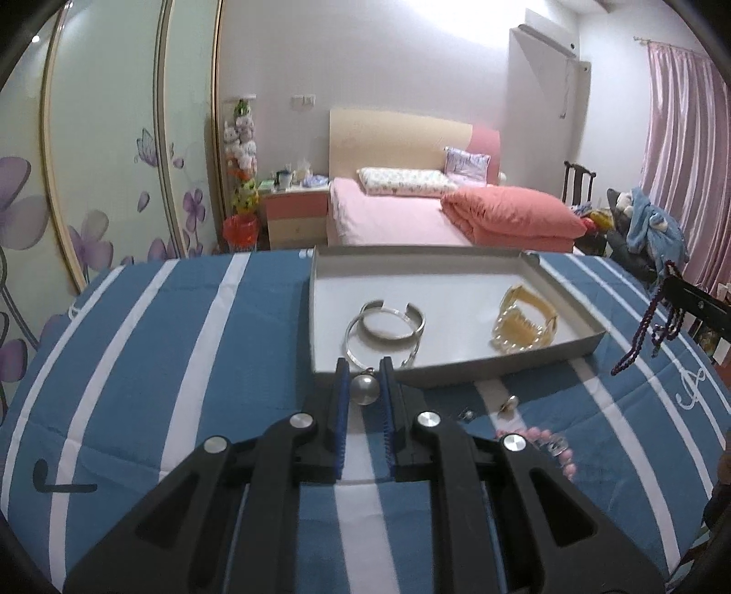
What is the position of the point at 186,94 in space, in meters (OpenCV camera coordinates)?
(-1.047, -1.194, 1.065)

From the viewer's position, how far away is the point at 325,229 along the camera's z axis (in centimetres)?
193.7

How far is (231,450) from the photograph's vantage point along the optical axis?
0.205ft

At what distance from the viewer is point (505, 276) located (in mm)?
385

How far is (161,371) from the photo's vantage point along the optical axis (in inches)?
8.30

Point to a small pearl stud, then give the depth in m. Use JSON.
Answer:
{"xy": [510, 403], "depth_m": 0.200}

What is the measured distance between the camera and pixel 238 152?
1.621 metres

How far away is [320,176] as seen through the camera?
1.957 m

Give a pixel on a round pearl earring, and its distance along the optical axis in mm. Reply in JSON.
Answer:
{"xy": [364, 389], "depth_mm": 118}

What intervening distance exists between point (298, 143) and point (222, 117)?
2.073ft

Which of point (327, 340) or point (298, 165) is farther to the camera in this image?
point (298, 165)

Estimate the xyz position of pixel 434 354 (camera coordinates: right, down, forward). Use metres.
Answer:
(0.065, 0.053, 0.254)

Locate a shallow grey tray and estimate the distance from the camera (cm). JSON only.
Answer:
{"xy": [457, 372], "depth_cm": 21.1}

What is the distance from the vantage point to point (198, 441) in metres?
0.163

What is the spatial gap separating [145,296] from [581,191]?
10.405 feet

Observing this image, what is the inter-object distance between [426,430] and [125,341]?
1.093 feet

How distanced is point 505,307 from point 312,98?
2.099 metres

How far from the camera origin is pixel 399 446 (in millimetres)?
73

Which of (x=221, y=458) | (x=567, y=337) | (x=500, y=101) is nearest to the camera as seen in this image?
(x=221, y=458)

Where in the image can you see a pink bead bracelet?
(544, 441)

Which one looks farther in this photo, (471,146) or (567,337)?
(471,146)
